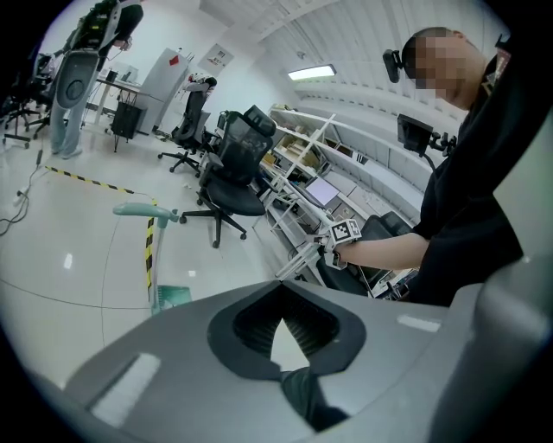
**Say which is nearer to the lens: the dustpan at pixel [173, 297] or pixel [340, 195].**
the dustpan at pixel [173, 297]

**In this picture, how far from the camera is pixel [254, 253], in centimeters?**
approximately 134.8 cm

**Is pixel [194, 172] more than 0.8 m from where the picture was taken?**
yes

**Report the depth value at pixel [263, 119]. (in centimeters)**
approximately 106.4 cm

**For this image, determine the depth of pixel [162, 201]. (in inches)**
approximately 39.1 in

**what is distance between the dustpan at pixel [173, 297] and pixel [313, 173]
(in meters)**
approximately 1.960 m

